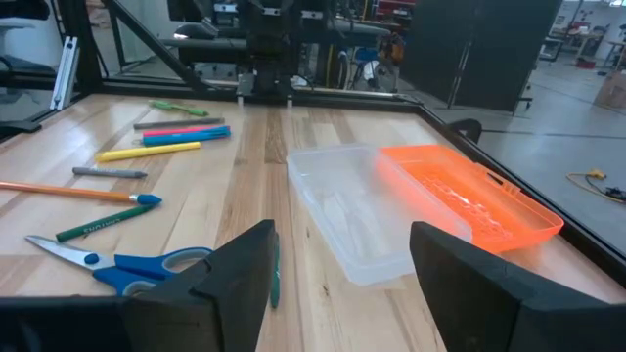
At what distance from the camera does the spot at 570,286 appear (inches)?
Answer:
12.2
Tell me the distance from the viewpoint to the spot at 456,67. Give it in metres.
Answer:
3.929
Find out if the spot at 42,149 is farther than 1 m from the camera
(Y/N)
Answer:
N
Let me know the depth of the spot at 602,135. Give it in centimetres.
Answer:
367.3
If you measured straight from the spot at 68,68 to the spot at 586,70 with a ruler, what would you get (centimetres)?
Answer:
622.9
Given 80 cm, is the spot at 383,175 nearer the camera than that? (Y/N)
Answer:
Y
